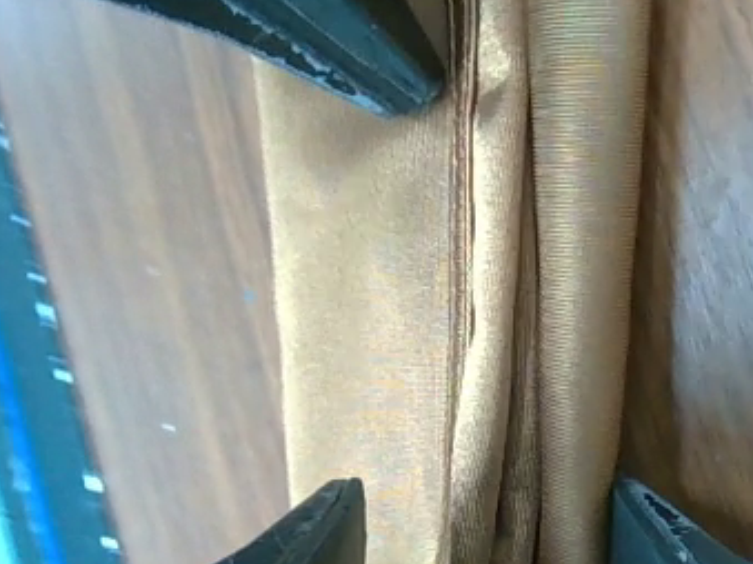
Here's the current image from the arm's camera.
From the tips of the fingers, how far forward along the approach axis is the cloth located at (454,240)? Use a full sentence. The approach depth from the fingertips to the cloth located at (454,240) is about 3.8 centimetres.
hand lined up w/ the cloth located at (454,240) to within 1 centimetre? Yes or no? no
